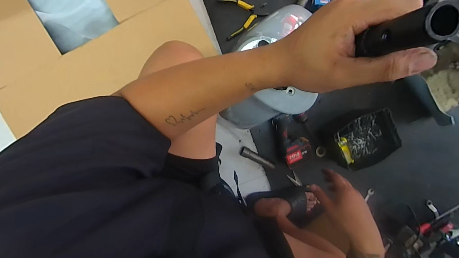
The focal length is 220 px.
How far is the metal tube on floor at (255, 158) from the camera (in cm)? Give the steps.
Endpoints: (240, 149), (274, 168)
True span ~ 16.3 cm
Apparent span = sqrt((274 - 240)**2 + (168 - 149)**2) = 39 px
Distance from the camera = focal length * true span / apparent span = 220 * 16.3 / 39 = 91.9 cm
